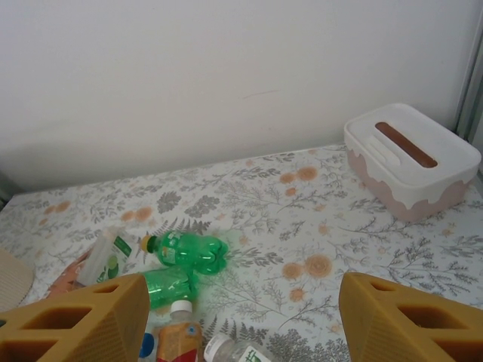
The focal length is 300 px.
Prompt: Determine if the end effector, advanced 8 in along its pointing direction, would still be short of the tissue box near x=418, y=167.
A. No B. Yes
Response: B

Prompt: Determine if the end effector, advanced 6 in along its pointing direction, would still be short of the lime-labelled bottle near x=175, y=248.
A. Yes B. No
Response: A

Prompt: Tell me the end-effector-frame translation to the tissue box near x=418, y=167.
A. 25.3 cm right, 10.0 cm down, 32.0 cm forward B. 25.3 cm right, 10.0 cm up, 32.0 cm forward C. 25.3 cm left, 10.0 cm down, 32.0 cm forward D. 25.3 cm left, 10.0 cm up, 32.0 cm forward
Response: A

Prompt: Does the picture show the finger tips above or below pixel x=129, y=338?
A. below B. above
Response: B

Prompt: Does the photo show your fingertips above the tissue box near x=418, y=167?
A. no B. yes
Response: A

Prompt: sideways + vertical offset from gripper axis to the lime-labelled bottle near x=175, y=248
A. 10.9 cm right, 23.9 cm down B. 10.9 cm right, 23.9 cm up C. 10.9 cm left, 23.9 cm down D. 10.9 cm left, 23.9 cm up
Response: C

